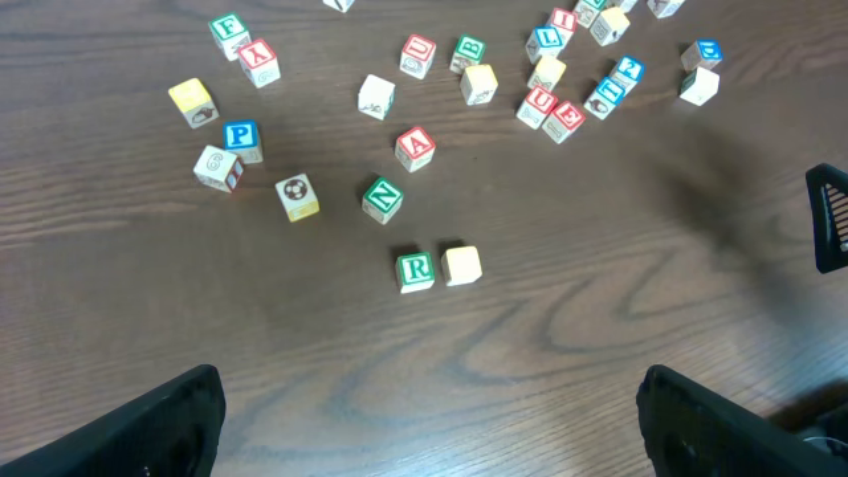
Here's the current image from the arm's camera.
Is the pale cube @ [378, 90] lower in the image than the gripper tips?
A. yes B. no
B
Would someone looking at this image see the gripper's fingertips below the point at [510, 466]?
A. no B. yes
A
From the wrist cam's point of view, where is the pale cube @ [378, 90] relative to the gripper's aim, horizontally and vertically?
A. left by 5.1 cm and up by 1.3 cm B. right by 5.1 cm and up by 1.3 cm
A
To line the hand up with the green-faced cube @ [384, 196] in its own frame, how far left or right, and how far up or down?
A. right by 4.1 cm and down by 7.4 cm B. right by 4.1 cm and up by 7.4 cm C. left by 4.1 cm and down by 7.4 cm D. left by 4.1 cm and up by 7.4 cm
C
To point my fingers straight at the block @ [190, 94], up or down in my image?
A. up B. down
A
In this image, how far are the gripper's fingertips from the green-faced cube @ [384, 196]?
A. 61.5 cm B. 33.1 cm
B
